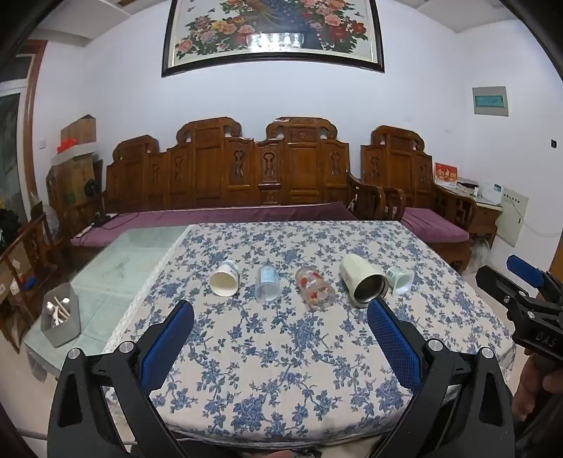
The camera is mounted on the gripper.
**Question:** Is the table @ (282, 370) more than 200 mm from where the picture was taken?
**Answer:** Yep.

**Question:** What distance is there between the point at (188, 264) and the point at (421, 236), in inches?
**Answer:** Roughly 45.8 in.

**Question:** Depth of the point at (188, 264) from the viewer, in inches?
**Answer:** Roughly 25.1 in.

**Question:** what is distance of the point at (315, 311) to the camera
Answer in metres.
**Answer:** Roughly 0.461 m.

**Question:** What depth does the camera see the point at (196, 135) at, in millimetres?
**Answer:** Roughly 1431 mm.

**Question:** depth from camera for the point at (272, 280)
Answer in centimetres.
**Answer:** Roughly 48.0 cm.

